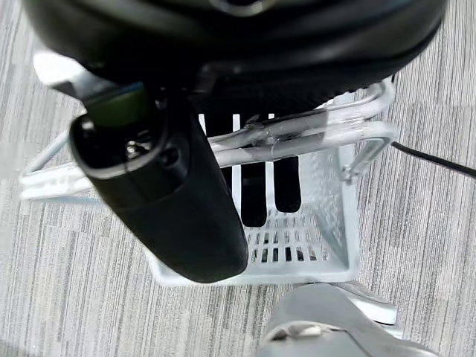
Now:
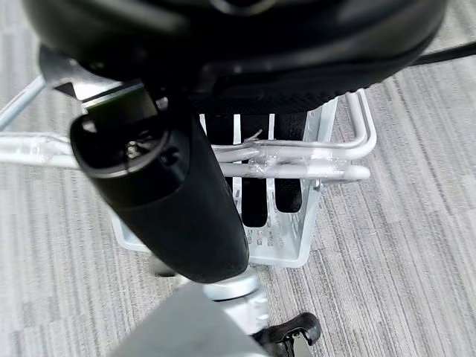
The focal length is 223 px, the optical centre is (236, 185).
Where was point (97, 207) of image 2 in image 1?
hidden
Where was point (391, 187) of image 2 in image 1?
[459, 271]
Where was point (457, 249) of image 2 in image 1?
out of view
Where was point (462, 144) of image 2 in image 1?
out of view
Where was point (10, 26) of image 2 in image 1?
out of view
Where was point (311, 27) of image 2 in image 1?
on the gripper
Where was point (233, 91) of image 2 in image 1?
on the gripper
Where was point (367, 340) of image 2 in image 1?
out of view
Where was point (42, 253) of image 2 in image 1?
hidden
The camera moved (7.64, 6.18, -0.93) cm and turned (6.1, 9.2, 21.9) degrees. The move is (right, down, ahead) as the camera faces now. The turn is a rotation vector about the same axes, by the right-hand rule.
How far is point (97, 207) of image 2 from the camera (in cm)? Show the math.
In image 1: hidden, so can't triangulate
Depth by eye ≈ 63.2 cm
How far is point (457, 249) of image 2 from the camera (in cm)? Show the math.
In image 1: out of view, so can't triangulate
Depth by eye ≈ 56.3 cm
